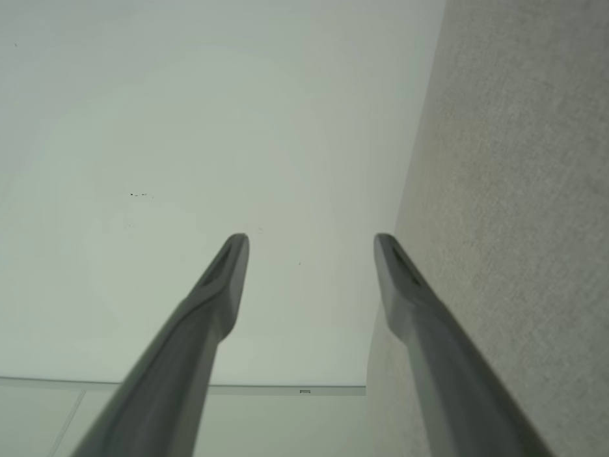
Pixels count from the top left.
[request] Depth reading at pixel (526, 60)? Answer in centimetres. Answer in JSON.
[reply] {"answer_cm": 18.1}
[request] Depth reading at pixel (58, 255)? Answer in centimetres. Answer in JSON.
[reply] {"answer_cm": 78.0}
[request] Depth reading at pixel (23, 159)? Answer in centimetres. Answer in JSON.
[reply] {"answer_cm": 62.7}
[request] Depth reading at pixel (293, 264)? Answer in centimetres. Answer in JSON.
[reply] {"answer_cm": 77.6}
[request] Depth reading at pixel (12, 312)? Answer in centimetres. Answer in JSON.
[reply] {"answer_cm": 92.1}
[request] Depth reading at pixel (306, 64)? Answer in centimetres. Answer in JSON.
[reply] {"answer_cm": 51.0}
